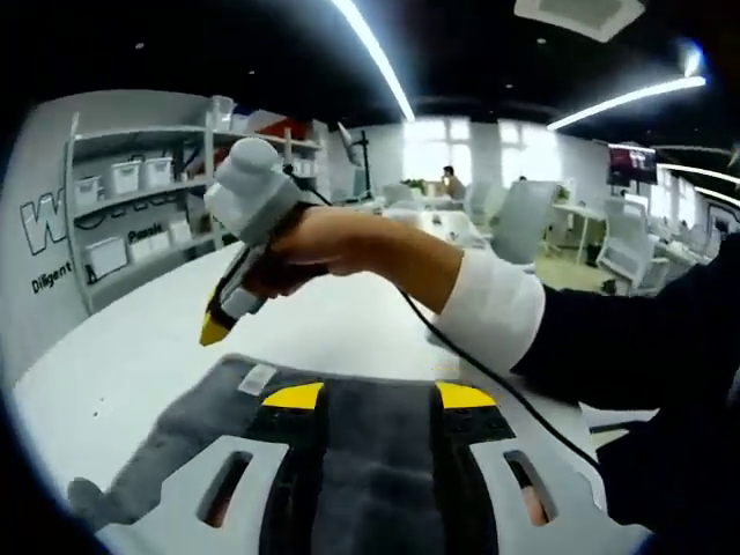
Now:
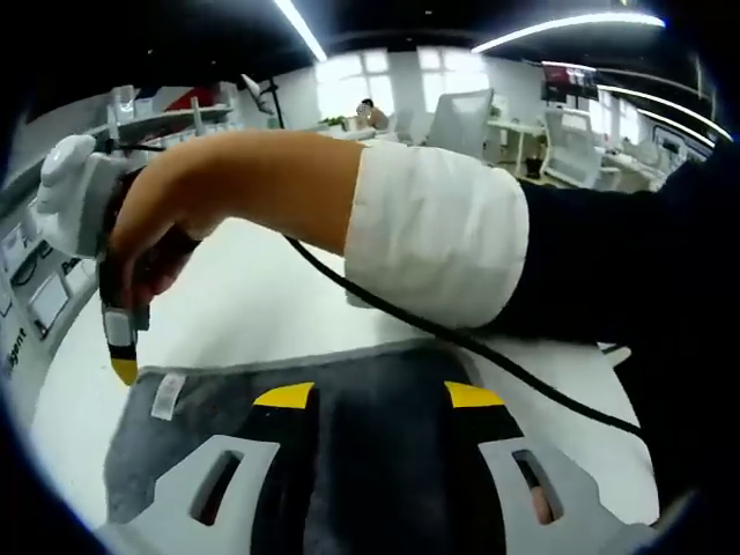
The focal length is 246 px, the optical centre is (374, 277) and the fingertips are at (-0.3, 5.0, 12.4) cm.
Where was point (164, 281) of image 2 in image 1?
[289, 288]
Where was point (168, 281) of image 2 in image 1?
[291, 289]
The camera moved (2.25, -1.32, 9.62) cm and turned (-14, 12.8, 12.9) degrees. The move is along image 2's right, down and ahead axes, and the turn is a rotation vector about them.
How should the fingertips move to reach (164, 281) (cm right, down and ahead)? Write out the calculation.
In image 1: (289, 288)
Lens distortion: too large to triangulate
Depth: about 13.9 cm
Right of the camera: about -16.3 cm
Down from the camera: about 0.3 cm
Offset = (right, down, depth) - fingertips = (-16.3, 0.3, 13.9) - (-0.3, 5.0, 12.4) = (-16.0, -4.7, 1.5) cm
Is that point where the fingertips would close? no
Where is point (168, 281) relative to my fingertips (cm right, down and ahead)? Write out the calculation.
In image 1: (291, 289)
Lens distortion: too large to triangulate
Depth: about 14.2 cm
Right of the camera: about -16.1 cm
Down from the camera: about 0.3 cm
Offset = (right, down, depth) - fingertips = (-16.1, 0.3, 14.2) - (-0.3, 5.0, 12.4) = (-15.8, -4.7, 1.8) cm
Is that point where the fingertips would close? no
